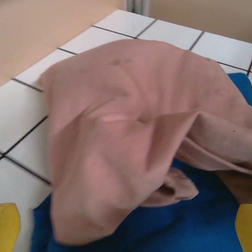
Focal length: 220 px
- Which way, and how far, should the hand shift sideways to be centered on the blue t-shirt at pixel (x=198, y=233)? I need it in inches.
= 2.1 right
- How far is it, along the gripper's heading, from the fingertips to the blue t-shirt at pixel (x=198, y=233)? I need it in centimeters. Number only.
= 4.6
